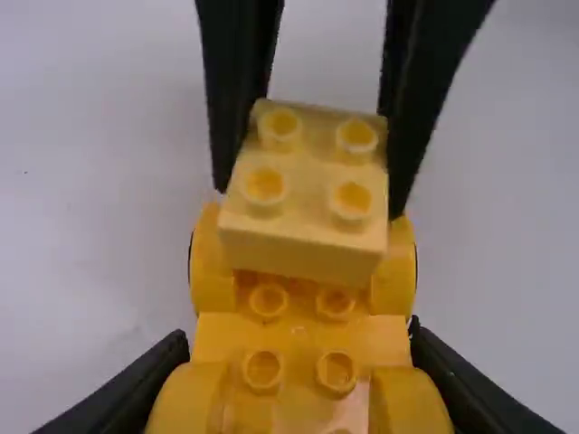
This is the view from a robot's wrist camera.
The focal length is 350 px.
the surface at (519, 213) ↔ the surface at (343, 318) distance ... 10.2 cm
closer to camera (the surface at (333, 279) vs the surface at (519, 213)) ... the surface at (333, 279)
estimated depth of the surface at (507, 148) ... 16.5 cm
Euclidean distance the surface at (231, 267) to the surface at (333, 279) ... 2.2 cm
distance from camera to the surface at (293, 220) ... 6.7 cm
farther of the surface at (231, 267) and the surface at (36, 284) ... the surface at (36, 284)
